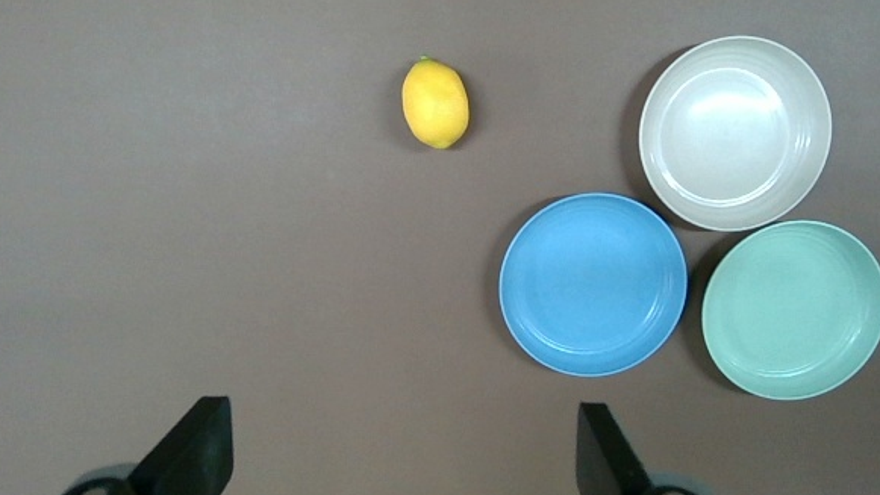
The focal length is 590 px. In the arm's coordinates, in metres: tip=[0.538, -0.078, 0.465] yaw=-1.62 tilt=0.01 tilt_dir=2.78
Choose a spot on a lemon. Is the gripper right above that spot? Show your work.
Lemon: at (432, 96)
Going straight down, the gripper lands at: (435, 224)
Offset right in the image ~ 0.002 m
Offset up in the image ~ 0.130 m
Image right, in the arm's axes = (cos(yaw), sin(yaw)) = (cos(-1.62), sin(-1.62)) = (-0.049, -0.999)
Image up, in the arm's axes = (-sin(yaw), cos(yaw)) = (0.999, -0.049)
Move = offset right * image right + offset up * image up = 0.002 * (-0.049, -0.999) + 0.130 * (0.999, -0.049) = (0.130, -0.008) m
Target = tip + move = (0.538, -0.078) + (0.130, -0.008) = (0.668, -0.086) m
Distance to move = sqrt(0.130**2 + (-0.008)**2) = 0.130 m
Lined up (within 0.02 m)? 0.130 >= 0.02, so no
